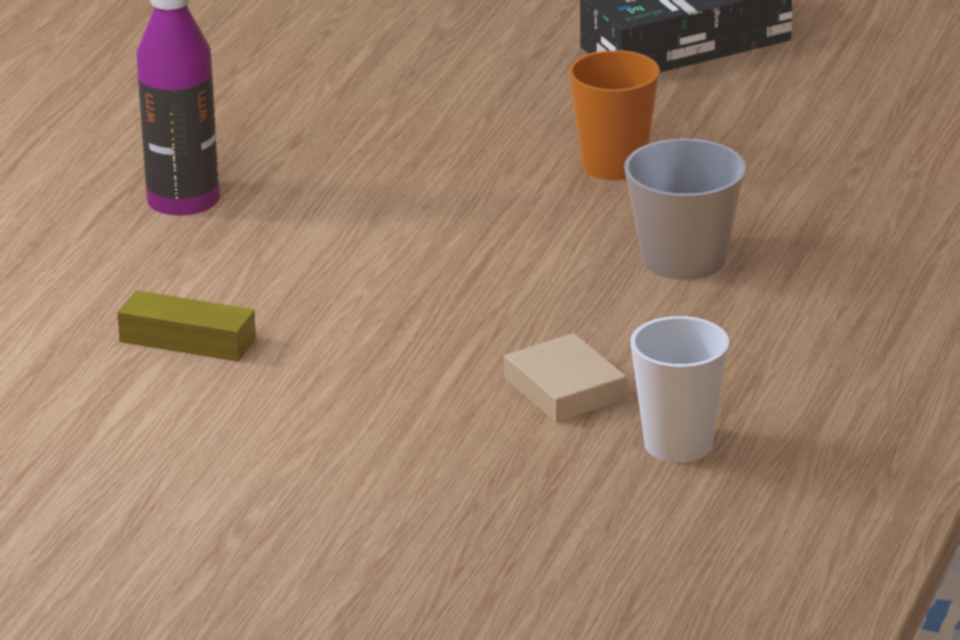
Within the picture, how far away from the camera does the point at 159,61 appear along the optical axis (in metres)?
2.914

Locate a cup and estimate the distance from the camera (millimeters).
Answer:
[684, 205], 2830 millimeters

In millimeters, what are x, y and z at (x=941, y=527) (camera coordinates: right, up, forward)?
(314, -141, 2578)

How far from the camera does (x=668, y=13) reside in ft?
10.376

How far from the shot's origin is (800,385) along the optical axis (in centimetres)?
274.1

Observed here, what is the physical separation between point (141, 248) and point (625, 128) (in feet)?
1.285

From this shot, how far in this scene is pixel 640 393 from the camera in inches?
103.96

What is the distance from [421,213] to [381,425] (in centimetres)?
31.4

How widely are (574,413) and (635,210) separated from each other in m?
0.223

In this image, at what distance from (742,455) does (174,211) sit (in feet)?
1.832

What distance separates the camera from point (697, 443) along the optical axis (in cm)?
264.8

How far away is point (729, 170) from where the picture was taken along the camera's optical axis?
2.887 m

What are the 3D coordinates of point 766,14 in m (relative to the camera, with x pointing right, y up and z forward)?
(0.242, 0.258, 3.199)

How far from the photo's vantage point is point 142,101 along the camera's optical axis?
2.944 meters

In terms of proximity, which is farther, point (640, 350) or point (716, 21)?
point (716, 21)

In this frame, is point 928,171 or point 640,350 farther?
point 928,171

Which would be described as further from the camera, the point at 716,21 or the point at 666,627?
the point at 716,21

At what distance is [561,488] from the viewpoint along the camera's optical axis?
103.50 inches
